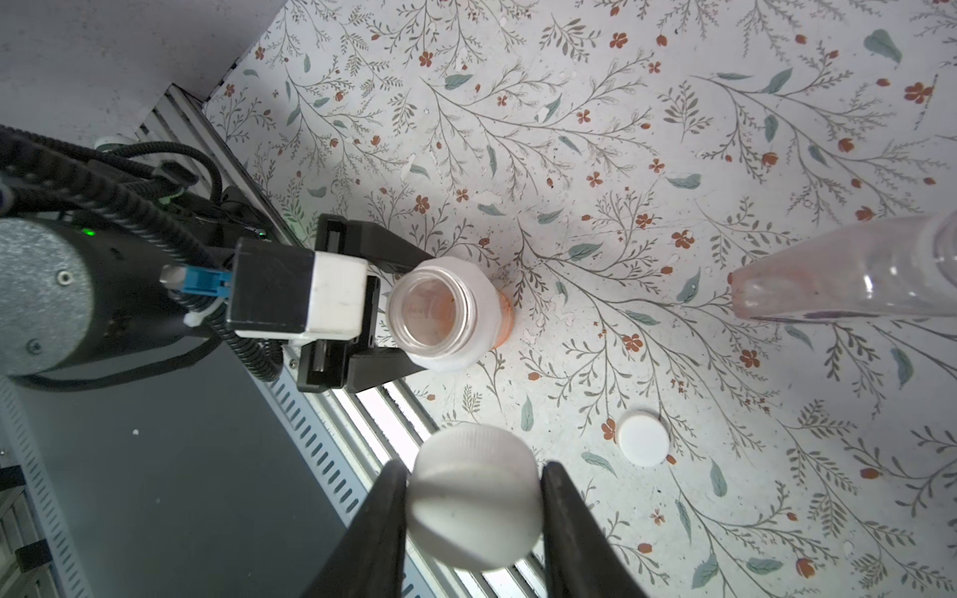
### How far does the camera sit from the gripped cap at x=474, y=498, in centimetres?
Estimated at 8.1 cm.

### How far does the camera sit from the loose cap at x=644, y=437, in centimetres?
Estimated at 27.4 cm.

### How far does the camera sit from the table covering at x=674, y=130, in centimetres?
Estimated at 30.8 cm.

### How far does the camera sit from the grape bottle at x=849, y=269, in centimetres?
Estimated at 16.8 cm.

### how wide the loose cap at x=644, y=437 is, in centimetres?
4.0 cm

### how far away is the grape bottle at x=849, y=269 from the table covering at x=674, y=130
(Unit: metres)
0.190 m

